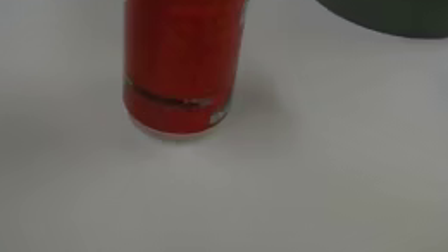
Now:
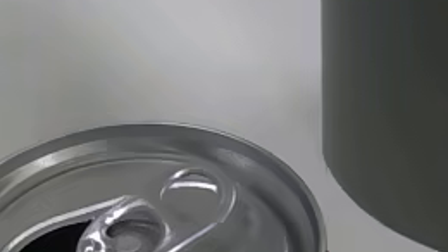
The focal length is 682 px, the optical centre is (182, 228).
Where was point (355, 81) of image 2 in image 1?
out of view
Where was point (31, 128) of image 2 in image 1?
out of view
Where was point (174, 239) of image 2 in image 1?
out of view
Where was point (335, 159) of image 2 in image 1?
out of view
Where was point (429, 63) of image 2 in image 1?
out of view
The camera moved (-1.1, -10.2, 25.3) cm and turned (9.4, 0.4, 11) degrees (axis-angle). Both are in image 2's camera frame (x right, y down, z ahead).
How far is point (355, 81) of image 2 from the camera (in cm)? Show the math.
Same point in image 1: out of view, so can't triangulate
Estimated depth ≈ 26.2 cm
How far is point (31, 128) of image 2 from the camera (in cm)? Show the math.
Same point in image 1: out of view, so can't triangulate
Estimated depth ≈ 35.9 cm
